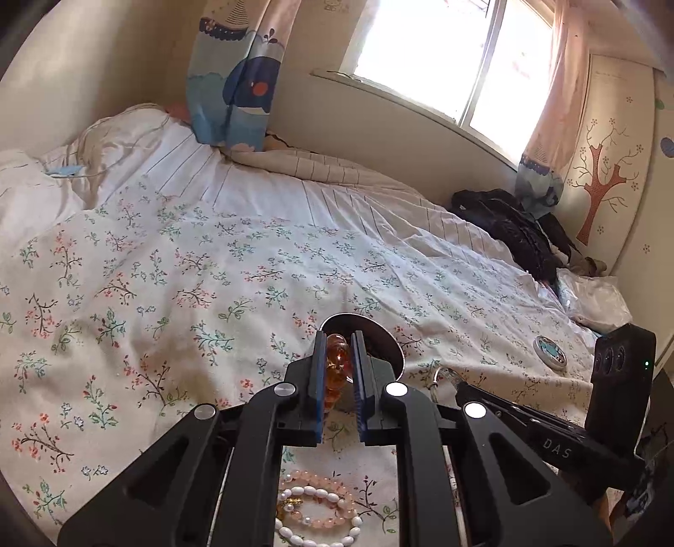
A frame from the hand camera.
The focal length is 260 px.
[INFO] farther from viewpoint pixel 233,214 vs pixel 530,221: Pixel 530,221
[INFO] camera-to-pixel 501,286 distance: 61 cm
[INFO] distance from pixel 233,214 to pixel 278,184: 24 cm
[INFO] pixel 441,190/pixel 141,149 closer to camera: Pixel 141,149
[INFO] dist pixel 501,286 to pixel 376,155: 75 cm
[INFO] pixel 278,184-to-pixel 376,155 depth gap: 32 cm
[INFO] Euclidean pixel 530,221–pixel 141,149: 139 cm
